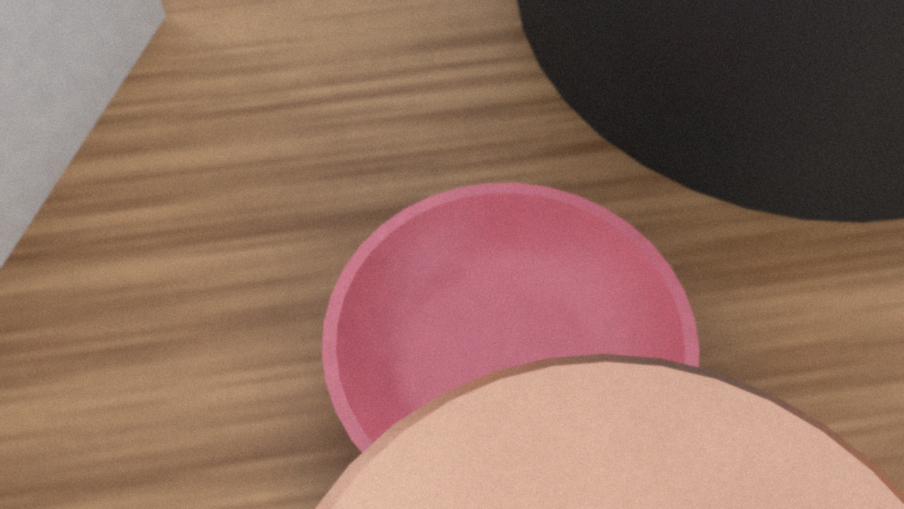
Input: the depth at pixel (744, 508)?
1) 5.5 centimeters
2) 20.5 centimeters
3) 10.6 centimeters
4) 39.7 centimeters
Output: 3) 10.6 centimeters
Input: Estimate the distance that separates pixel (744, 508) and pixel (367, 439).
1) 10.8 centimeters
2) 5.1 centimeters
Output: 1) 10.8 centimeters
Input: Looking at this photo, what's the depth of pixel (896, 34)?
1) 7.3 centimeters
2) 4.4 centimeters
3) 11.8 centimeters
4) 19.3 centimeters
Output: 4) 19.3 centimeters
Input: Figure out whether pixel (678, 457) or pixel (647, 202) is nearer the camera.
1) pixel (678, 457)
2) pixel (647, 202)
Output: 1) pixel (678, 457)
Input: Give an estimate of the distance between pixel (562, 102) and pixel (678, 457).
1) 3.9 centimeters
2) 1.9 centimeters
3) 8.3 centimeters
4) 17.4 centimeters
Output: 4) 17.4 centimeters
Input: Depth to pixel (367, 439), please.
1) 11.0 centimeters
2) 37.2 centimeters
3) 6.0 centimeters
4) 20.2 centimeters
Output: 4) 20.2 centimeters
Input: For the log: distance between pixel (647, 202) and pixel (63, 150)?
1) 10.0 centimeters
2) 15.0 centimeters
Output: 2) 15.0 centimeters
